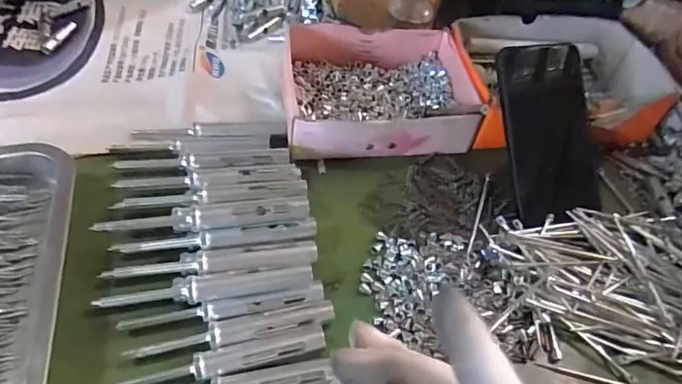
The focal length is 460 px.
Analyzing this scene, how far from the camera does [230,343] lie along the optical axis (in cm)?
31.9

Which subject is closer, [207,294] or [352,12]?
[207,294]

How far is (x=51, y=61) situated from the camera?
501 millimetres

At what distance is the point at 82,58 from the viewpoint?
0.508 metres

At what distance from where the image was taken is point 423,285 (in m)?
0.359

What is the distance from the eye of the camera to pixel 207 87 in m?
0.485

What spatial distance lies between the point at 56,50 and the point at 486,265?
498 mm

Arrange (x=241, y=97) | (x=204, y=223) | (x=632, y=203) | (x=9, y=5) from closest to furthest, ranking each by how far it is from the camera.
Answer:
1. (x=204, y=223)
2. (x=632, y=203)
3. (x=241, y=97)
4. (x=9, y=5)

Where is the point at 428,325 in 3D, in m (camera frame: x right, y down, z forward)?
(0.065, 0.099, 0.342)

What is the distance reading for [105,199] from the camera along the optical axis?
392 millimetres

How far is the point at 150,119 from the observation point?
17.72 inches

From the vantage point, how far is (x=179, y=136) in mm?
428

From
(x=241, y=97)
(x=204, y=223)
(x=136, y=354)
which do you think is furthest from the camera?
(x=241, y=97)

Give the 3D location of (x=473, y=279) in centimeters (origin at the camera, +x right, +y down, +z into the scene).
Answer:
(10.4, 6.8, 36.3)

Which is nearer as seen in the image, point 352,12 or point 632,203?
point 632,203

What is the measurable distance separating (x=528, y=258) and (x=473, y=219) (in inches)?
2.13

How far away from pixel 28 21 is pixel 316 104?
36.0 cm

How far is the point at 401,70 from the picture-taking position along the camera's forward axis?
499mm

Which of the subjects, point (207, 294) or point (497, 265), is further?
point (497, 265)

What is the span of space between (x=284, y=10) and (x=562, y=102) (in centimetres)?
33.7

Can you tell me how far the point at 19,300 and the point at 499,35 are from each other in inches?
19.78

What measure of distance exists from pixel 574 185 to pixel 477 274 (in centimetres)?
13.7

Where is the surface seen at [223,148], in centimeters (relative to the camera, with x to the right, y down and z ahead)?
(-10.5, -3.9, 41.5)
